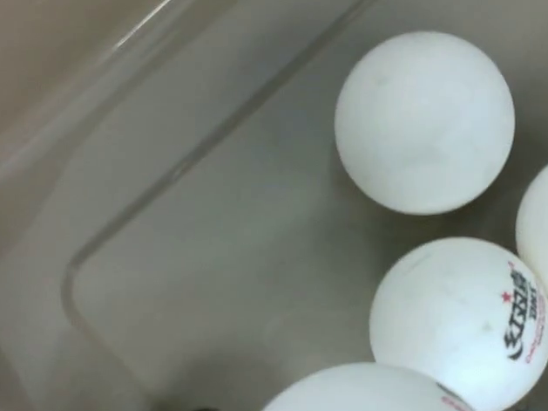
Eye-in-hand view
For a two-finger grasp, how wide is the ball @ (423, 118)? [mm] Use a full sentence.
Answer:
The real-world width of the ball @ (423, 118) is close to 36 millimetres.
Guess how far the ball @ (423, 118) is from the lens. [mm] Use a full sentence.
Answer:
From the viewpoint of this photo, the ball @ (423, 118) is 151 millimetres away.
